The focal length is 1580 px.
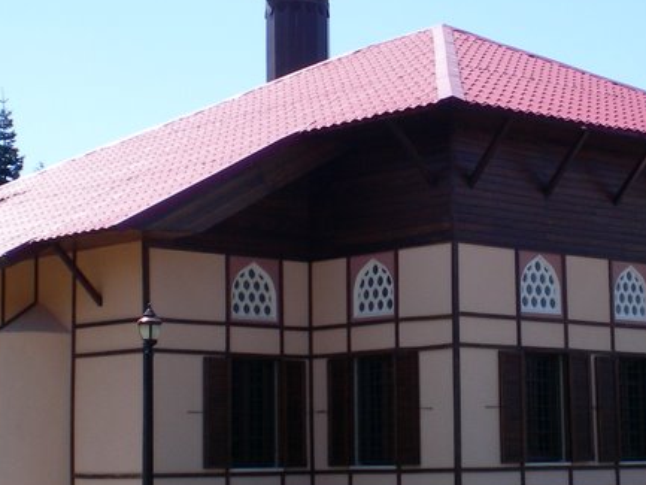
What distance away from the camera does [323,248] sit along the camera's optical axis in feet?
76.7

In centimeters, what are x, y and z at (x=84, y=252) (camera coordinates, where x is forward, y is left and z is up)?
(2300, 343, -14)

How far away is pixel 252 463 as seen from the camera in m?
22.9

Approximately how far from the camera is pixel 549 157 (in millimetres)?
22980

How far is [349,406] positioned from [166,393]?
276 centimetres

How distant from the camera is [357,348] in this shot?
22.7 metres

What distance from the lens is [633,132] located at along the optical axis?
22.3 m

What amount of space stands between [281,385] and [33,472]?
3.70 meters

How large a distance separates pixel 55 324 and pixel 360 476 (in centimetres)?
492

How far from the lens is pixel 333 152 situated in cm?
2302

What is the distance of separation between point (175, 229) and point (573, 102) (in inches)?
245

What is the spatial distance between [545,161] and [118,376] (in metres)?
6.82

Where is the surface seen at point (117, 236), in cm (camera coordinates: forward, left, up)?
(2203, 284, 9)

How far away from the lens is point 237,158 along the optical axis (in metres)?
21.8

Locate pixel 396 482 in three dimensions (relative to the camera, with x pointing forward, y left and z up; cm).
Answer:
(2197, -101, -331)

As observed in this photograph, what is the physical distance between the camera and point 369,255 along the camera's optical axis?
74.2 feet

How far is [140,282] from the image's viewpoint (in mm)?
21686

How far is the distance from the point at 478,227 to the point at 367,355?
2.55 m
